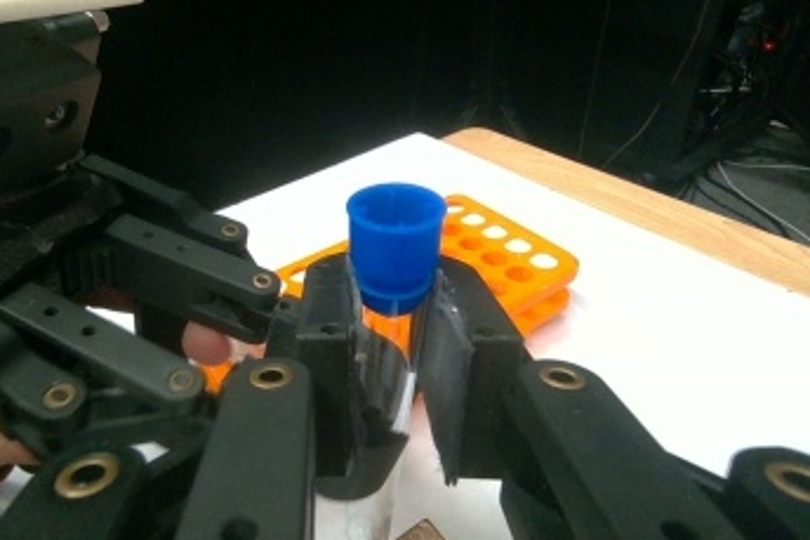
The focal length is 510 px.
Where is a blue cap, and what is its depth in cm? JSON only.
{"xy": [396, 211], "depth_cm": 7.6}
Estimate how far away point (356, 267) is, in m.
0.078
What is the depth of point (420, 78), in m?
1.427
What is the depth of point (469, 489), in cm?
26.8
